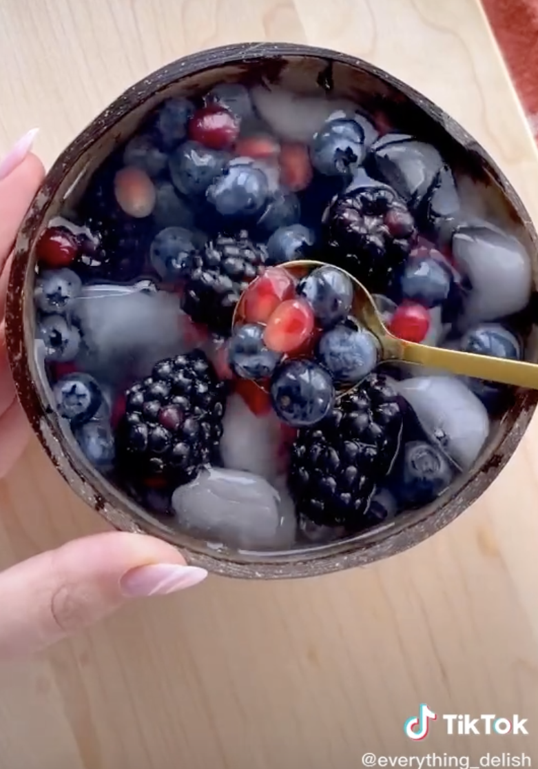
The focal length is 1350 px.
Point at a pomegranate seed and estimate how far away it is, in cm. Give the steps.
Location: (289, 326)
Edge pixels: (273, 350), (306, 302)
Apparent size = √((306 − 273)² + (350 − 302)²) = 58 px
Actual size ≈ 1.2 cm
Distance from the camera = focal length × actual size / apparent size = 1350 × 1.2 / 58 = 27.9 cm
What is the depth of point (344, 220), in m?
0.280
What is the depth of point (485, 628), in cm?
32.8
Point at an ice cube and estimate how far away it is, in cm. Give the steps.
Location: (233, 510)
Edge pixels: (173, 492), (293, 529)
Apparent size = √((293 − 173)² + (529 − 492)²) = 126 px
Actual size ≈ 2.7 cm
Distance from the camera = focal length × actual size / apparent size = 1350 × 2.7 / 126 = 28.9 cm
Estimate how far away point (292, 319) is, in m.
0.275
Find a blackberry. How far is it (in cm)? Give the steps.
Location: (346, 457)
Edge pixels: (313, 519), (385, 378)
Apparent size = √((385 − 313)² + (519 − 378)²) = 158 px
Actual size ≈ 3.3 cm
Distance from the camera = focal length × actual size / apparent size = 1350 × 3.3 / 158 = 28.2 cm
